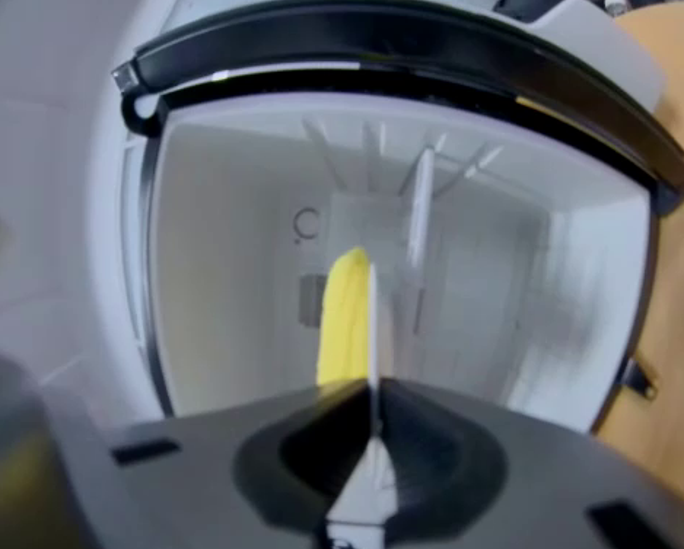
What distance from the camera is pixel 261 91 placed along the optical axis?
11.0 cm

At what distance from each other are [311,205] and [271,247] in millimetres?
83

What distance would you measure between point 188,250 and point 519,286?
40.5 centimetres

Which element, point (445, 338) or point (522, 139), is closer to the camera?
point (522, 139)

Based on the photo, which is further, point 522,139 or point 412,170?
point 412,170

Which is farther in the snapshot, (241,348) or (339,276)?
(241,348)

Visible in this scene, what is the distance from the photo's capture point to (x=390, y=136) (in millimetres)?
128

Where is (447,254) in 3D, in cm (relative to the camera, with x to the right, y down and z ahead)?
(15.1, -2.9, 29.3)

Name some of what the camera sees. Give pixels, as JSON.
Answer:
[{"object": "white plate", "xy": [371, 330]}]

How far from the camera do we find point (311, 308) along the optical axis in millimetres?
338

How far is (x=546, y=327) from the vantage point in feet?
0.663

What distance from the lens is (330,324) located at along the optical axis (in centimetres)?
14.5

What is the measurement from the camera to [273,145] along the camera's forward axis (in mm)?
157

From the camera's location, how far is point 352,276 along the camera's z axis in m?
0.144

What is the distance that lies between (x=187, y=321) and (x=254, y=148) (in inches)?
6.04

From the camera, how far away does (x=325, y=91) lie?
0.106 metres

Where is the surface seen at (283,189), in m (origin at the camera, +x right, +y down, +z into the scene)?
(-0.086, -0.122, 0.305)

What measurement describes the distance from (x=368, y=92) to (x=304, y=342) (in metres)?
0.332
